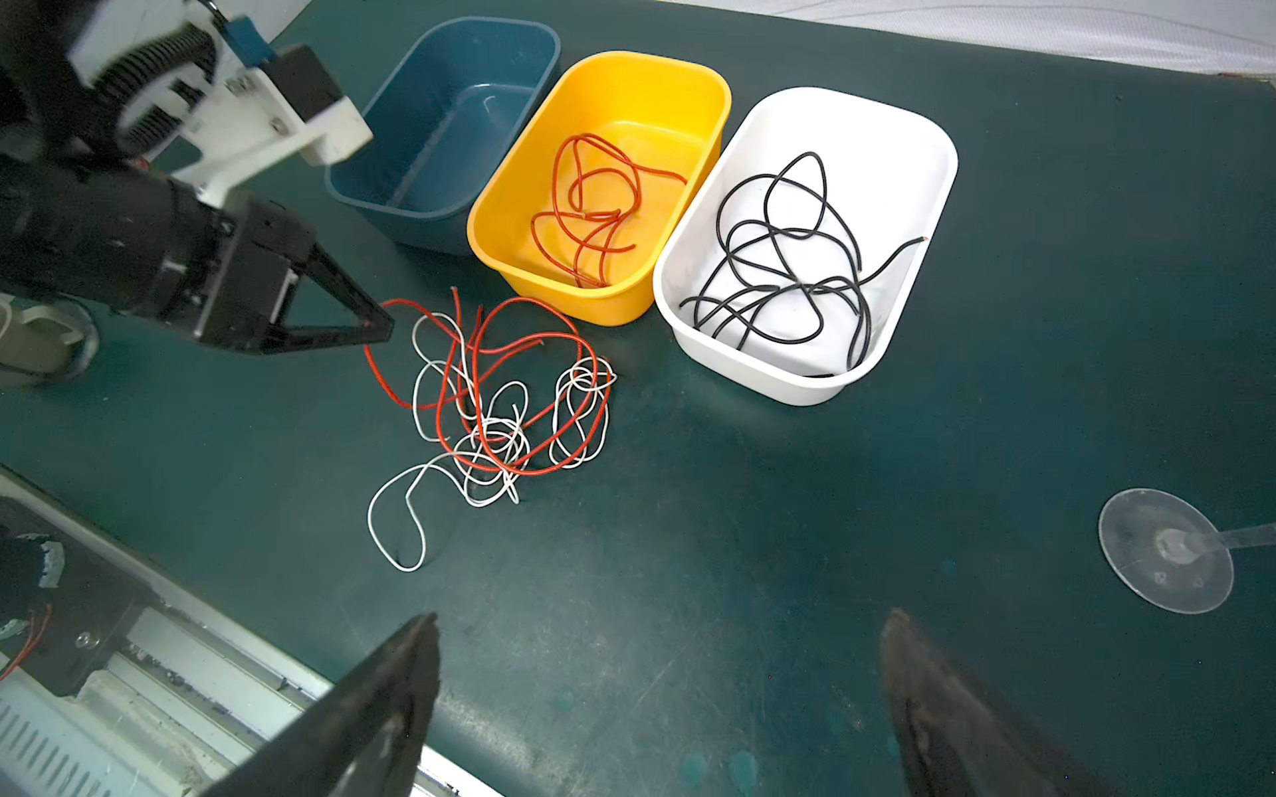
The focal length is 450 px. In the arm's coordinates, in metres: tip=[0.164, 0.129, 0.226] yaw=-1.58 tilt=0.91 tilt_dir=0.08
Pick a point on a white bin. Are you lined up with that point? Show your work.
White bin: at (888, 153)
Where the gripper would land if lowered vertically: (686, 625)
Error right in the image ≈ 0.182 m
Error up in the image ≈ 0.345 m
Image right, in the arm's axes = (cos(yaw), sin(yaw)) = (cos(-1.58), sin(-1.58)) = (-0.009, -1.000)
Image up, in the arm's axes = (-sin(yaw), cos(yaw)) = (1.000, -0.009)
Move = error right · image right + error up · image up = 0.182 · (-0.009, -1.000) + 0.345 · (1.000, -0.009) = (0.343, -0.185) m
Target = tip + move = (0.164, 0.129) + (0.343, -0.185) = (0.507, -0.056) m
Length of the move = √(0.343² + (-0.185)²) = 0.390 m
Lined up (within 0.02 m)? 0.390 ≥ 0.02, so no
